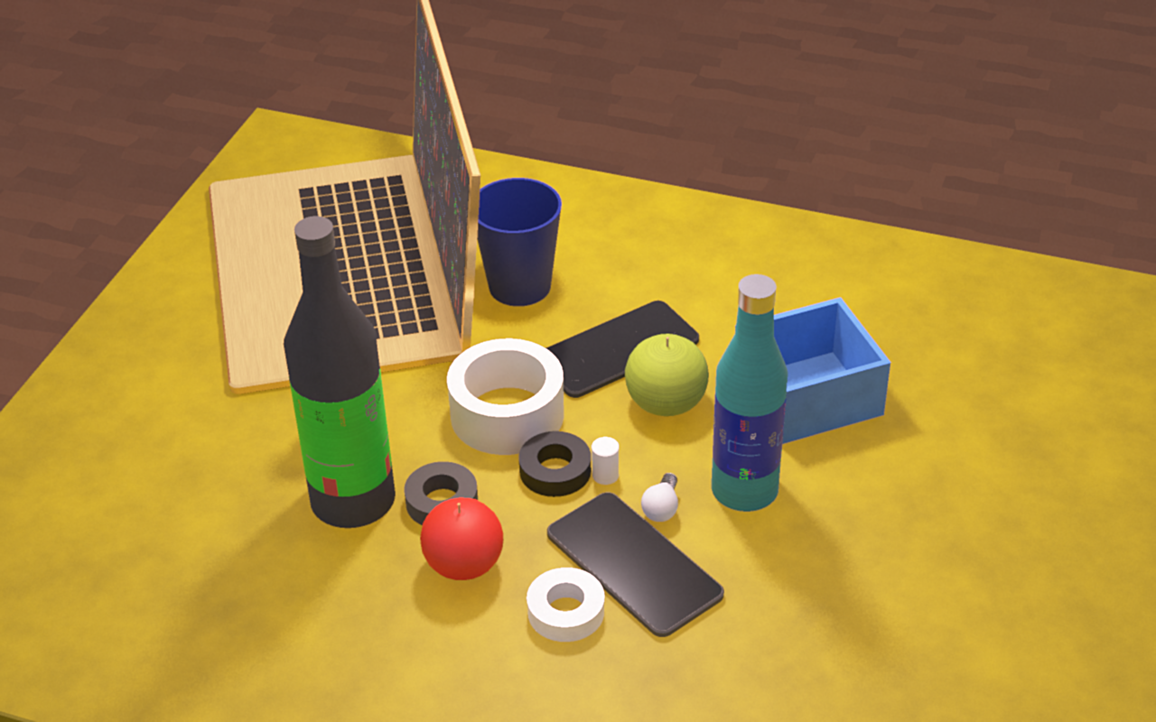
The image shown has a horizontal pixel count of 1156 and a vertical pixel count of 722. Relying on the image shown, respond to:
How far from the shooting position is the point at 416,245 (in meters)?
1.849

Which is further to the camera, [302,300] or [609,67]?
[609,67]

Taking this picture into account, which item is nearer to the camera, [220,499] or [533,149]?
[220,499]

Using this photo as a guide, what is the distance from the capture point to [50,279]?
10.128ft

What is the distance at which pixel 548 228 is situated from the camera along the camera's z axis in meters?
1.730

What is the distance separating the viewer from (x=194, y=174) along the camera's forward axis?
3309 mm

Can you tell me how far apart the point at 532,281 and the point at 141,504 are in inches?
17.15

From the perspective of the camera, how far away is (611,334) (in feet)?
5.728

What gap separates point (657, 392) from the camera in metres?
1.626

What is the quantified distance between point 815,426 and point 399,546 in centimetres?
39.4

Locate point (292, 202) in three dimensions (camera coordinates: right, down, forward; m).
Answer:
(-0.303, -0.168, 1.909)

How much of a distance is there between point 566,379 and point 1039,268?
1.663 ft

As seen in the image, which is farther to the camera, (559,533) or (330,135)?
(330,135)

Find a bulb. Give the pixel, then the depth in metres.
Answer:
(661, 499), 1.550 metres

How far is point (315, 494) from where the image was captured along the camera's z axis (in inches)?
61.35

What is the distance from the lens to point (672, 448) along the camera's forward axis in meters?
1.638

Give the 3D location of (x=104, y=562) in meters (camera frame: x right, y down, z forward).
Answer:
(-0.407, 0.174, 1.547)

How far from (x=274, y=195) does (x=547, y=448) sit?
19.40 inches
